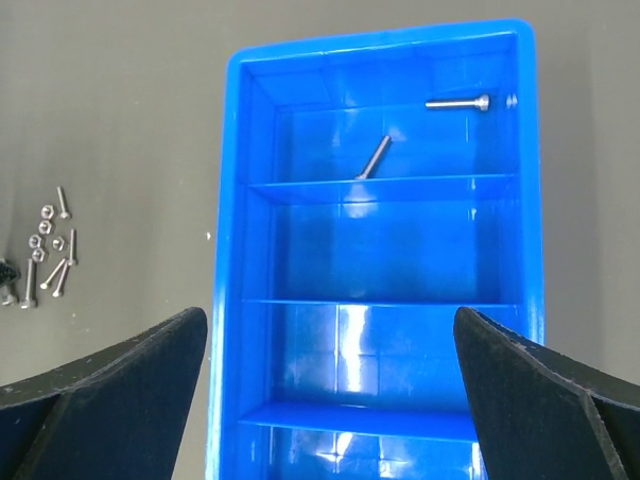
Q: Which direction of camera yaw, right or left, would take the nut @ 46,227 farther from the middle of the image?
A: right
Q: Measured horizontally, which side edge of the photo is a longer distance from the nut @ 46,227: right or left?
A: right
